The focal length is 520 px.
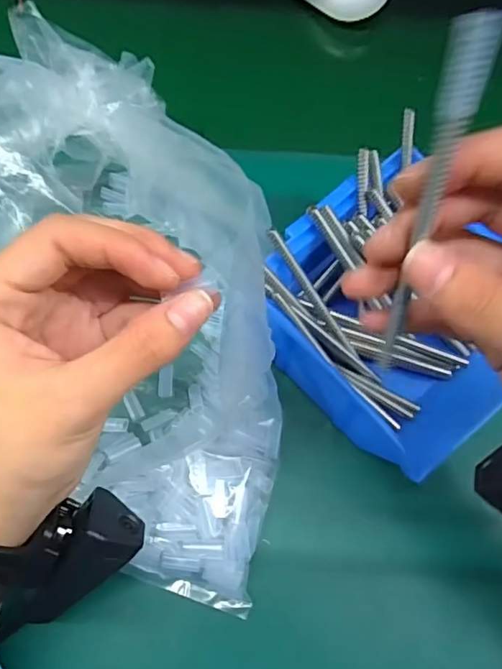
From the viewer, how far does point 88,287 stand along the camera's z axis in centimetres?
20.9

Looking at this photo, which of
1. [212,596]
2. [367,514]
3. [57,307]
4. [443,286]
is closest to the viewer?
[443,286]

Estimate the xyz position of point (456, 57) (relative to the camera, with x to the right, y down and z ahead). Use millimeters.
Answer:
(49, -62, 146)

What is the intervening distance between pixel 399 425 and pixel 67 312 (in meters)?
0.192

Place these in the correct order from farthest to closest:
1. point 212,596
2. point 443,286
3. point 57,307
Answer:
point 212,596
point 57,307
point 443,286

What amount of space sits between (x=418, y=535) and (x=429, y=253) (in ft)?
0.595

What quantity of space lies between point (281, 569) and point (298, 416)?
0.089 metres

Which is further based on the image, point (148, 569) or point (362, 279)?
point (148, 569)

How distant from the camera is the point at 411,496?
0.287 metres

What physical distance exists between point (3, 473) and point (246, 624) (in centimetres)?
16.5

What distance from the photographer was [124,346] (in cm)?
17.3

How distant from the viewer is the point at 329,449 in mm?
298

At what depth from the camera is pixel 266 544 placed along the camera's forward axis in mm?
272

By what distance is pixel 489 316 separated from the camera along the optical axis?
0.530 ft

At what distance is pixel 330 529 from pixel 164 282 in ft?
0.578

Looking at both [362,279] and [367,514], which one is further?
[367,514]

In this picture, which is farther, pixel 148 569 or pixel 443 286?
pixel 148 569

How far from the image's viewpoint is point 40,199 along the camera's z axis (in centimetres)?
25.0

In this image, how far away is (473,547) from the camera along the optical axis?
0.277 m

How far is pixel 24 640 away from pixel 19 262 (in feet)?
0.658

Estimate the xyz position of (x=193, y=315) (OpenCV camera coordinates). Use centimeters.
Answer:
(-2.0, -0.3, 18.3)

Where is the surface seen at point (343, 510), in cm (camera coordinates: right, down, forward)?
(5.3, 10.5, 28.3)

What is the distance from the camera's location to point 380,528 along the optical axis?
0.921 ft
